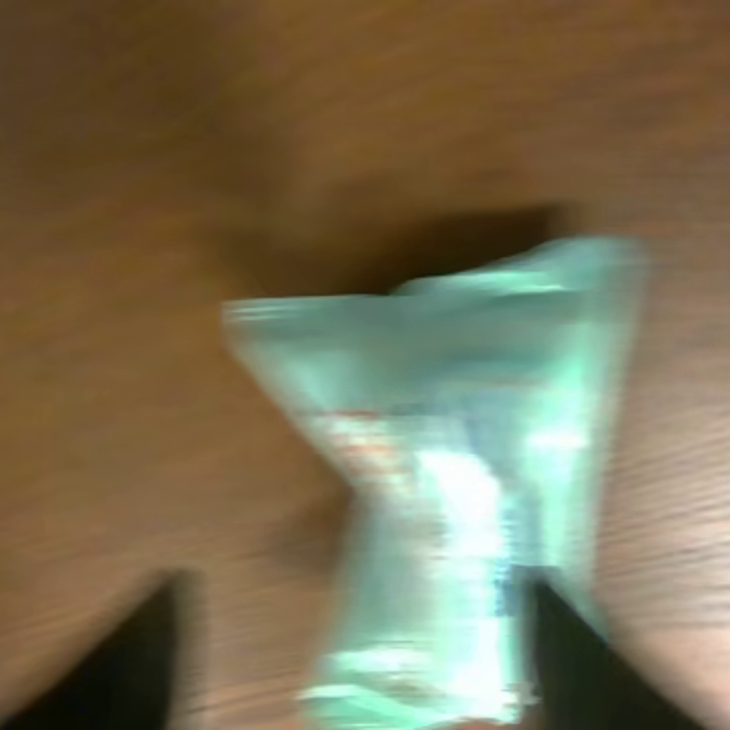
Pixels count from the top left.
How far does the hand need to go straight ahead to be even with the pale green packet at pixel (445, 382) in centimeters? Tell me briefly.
Roughly 7.2 cm.
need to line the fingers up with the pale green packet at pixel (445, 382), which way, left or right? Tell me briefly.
Right, I think.
